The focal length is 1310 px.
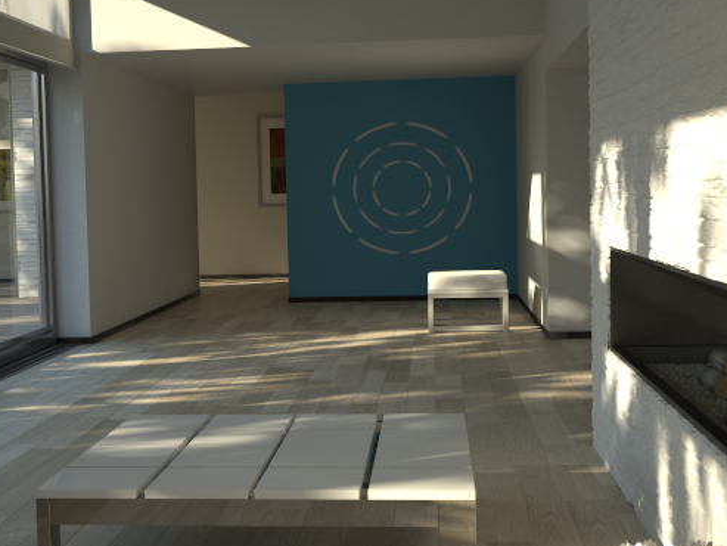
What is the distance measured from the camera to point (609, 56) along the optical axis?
195 inches

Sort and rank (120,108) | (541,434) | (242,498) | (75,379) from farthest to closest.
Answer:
(120,108), (75,379), (541,434), (242,498)

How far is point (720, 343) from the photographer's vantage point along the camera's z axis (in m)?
5.14

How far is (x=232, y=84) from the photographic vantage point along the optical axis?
1299 centimetres

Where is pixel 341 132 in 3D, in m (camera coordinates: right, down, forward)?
(-0.23, -1.41, 13.07)

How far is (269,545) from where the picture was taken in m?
4.15

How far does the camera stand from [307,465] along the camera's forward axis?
153 inches

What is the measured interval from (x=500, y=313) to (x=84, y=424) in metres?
4.99

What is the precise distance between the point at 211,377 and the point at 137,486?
434 cm

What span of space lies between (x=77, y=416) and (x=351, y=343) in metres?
3.33

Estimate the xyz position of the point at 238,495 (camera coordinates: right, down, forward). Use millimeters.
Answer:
(-345, 610, 3582)

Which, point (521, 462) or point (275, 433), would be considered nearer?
point (275, 433)

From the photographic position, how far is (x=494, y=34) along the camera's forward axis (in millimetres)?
9542

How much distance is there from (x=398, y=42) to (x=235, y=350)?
2567 mm

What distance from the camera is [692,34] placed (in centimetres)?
341

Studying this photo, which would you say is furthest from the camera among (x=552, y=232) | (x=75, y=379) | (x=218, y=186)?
(x=218, y=186)

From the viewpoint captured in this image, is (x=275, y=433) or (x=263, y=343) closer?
(x=275, y=433)

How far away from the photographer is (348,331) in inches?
411

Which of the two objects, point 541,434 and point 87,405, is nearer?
point 541,434

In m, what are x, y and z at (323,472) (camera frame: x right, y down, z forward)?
(-0.12, 0.58, 3.79)

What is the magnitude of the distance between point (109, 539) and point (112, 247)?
258 inches

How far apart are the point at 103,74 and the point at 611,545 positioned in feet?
23.9

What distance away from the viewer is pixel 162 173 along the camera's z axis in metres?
12.6
